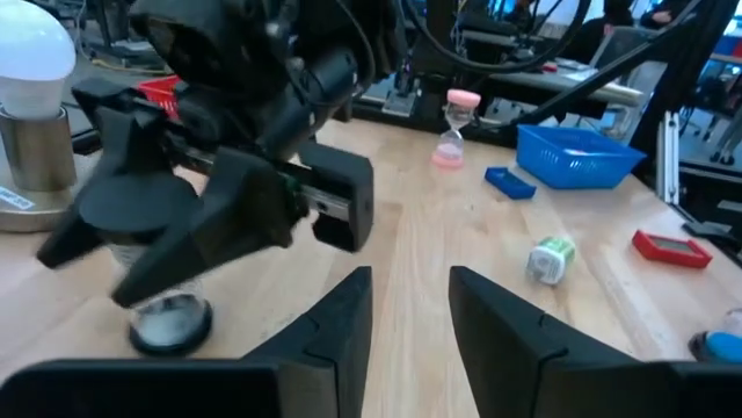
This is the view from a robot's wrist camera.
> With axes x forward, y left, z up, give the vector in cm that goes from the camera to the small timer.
(38.0, -30.1, -3.8)
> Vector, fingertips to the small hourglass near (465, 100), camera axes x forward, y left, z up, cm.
(37.4, -10.8, 16.4)
